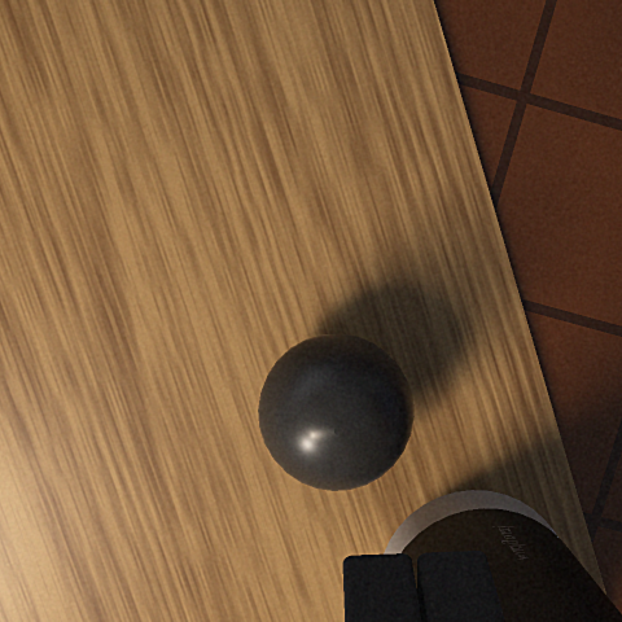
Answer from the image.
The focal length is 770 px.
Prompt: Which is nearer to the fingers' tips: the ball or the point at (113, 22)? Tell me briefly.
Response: The answer is the ball.

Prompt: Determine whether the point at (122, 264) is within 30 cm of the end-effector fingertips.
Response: Yep.

